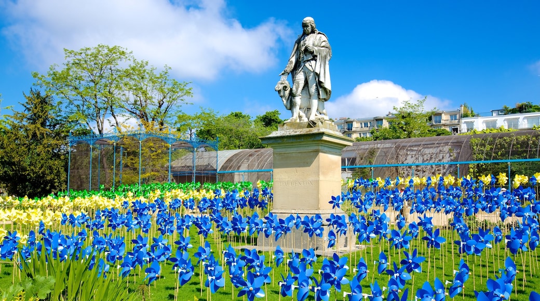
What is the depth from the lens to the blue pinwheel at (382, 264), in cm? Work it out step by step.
Edges: (381, 251), (381, 273)
True size across the view ≈ 22.7 cm
Size in pixels = 273 - 251 = 22 px
Focal length ≈ 440 px
Depth = focal length × true size / size in pixels = 440 × 22.7 / 22 = 454.0 cm
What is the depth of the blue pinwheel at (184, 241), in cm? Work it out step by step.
Edges: (174, 243), (190, 243)
True size across the view ≈ 20.4 cm
Size in pixels = 190 - 174 = 16 px
Depth = focal length × true size / size in pixels = 440 × 20.4 / 16 = 561.0 cm
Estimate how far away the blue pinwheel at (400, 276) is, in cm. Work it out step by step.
Edges: (393, 261), (409, 279)
True size across the view ≈ 22.3 cm
Size in pixels = √((409 - 393)² + (279 - 261)²) = 24 px
Depth = focal length × true size / size in pixels = 440 × 22.3 / 24 = 408.8 cm
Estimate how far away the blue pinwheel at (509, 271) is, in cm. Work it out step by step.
Edges: (513, 261), (505, 282)
True size across the view ≈ 20.8 cm
Size in pixels = √((513 - 505)² + (282 - 261)²) = 22 px
Depth = focal length × true size / size in pixels = 440 × 20.8 / 22 = 416.0 cm
